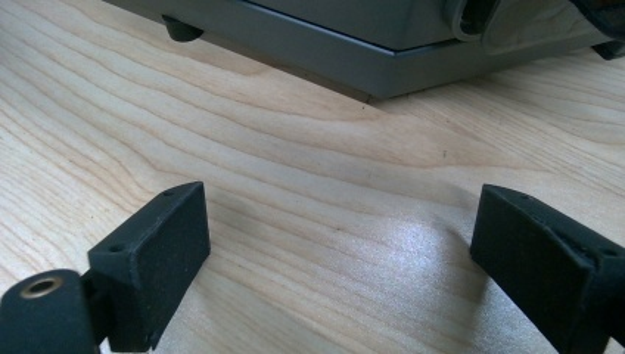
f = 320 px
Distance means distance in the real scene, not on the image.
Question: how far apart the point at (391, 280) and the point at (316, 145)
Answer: 7.0 cm

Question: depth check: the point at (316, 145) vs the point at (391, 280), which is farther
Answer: the point at (316, 145)

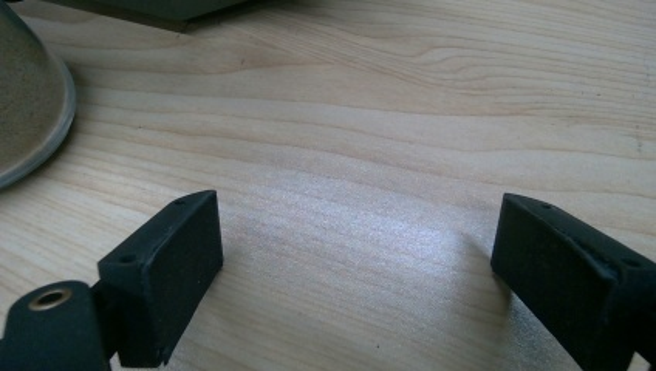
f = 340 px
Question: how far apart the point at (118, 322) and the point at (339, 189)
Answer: 10.4 cm

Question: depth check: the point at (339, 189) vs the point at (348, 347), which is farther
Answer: the point at (339, 189)

